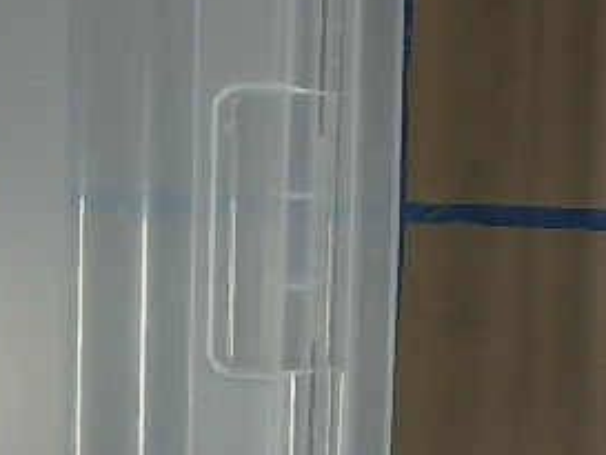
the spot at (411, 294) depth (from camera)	48.2 centimeters
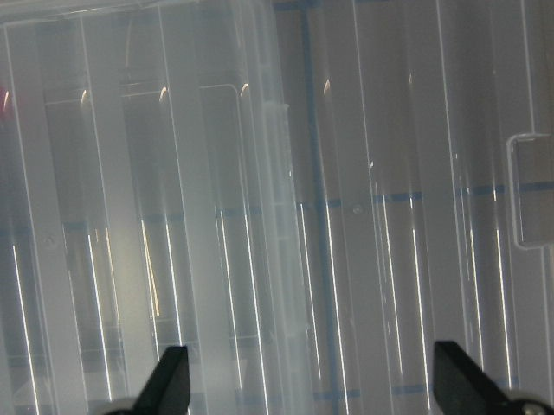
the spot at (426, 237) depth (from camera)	39.1 centimeters
